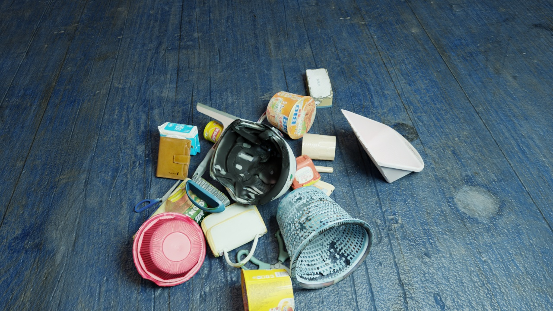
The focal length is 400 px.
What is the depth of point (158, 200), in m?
1.202
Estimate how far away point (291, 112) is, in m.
1.281
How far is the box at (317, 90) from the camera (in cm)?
147.5
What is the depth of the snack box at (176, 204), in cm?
113.6
